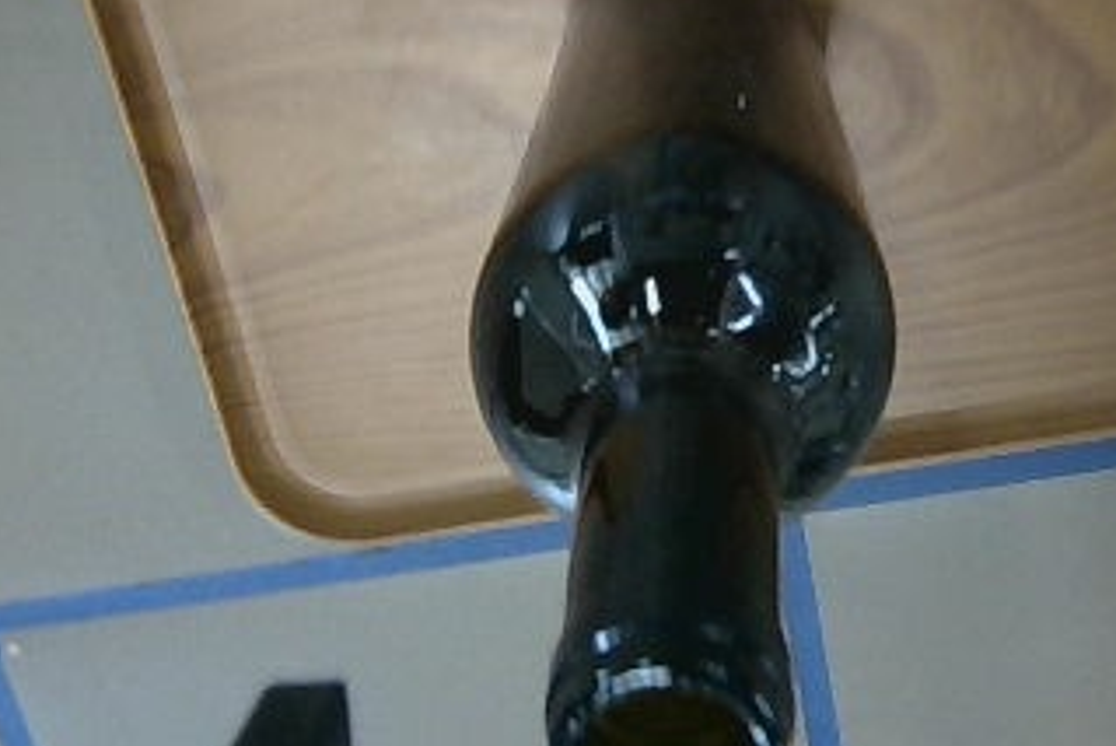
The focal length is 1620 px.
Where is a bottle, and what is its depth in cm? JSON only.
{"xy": [680, 295], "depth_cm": 24.1}
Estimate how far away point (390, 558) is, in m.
0.47
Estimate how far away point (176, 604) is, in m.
0.48
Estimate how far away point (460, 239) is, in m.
0.44
